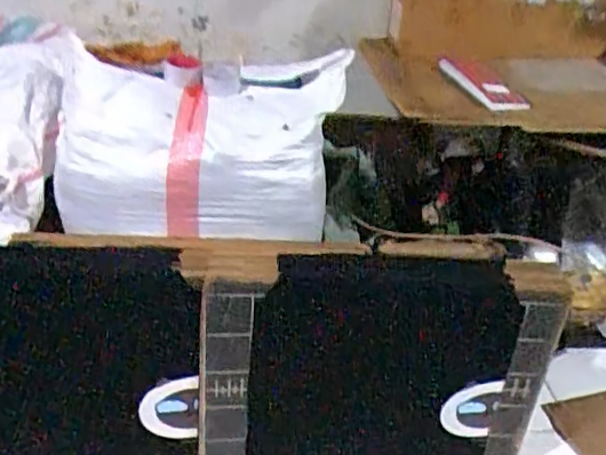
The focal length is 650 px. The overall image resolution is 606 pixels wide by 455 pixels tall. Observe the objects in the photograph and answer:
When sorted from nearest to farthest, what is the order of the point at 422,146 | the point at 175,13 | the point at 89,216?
the point at 89,216 → the point at 422,146 → the point at 175,13

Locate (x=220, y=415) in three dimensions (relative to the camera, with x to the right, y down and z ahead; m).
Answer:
(-0.197, 0.446, 1.535)

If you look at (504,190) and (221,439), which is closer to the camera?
(221,439)

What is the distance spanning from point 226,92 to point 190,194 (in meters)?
0.238

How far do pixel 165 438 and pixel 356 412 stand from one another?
18.40 inches

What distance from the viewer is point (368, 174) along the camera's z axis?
2.115 metres

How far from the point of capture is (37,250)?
1.387 m

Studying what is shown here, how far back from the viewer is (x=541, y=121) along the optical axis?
1.495m

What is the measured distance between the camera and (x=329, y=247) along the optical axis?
1400mm

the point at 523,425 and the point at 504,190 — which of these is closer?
the point at 523,425

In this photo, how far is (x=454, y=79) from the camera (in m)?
1.436

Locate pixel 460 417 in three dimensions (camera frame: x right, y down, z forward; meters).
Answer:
(0.389, 0.471, 1.600)

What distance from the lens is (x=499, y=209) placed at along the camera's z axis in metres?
1.978

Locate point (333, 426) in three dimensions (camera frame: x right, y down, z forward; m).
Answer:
(0.076, 0.498, 1.614)

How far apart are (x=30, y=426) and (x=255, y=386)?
529 mm

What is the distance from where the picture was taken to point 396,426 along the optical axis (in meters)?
1.632

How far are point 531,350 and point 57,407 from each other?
3.623 feet

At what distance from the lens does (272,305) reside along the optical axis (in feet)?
4.587

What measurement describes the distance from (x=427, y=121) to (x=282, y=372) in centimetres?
72.0

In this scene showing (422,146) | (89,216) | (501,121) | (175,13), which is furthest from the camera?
(175,13)

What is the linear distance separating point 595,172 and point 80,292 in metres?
1.349

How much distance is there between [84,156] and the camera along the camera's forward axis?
4.363ft
